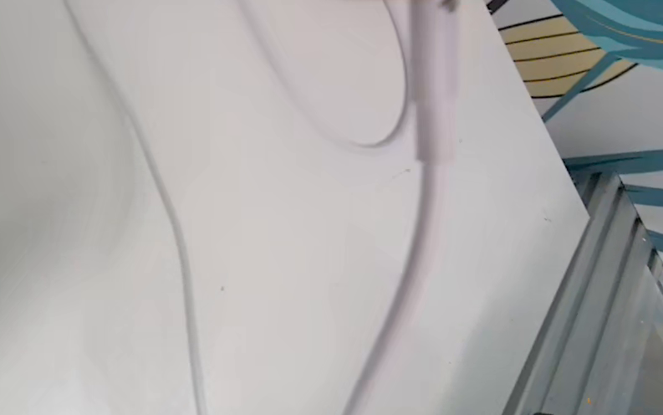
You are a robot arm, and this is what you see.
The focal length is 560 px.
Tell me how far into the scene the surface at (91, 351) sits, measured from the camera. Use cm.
18.3
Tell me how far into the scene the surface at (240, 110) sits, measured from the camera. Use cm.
24.2
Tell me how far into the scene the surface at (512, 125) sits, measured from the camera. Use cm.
41.0
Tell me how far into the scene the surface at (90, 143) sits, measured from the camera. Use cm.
19.0
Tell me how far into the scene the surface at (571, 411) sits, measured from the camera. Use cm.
39.5
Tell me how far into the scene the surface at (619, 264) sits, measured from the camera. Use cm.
48.1
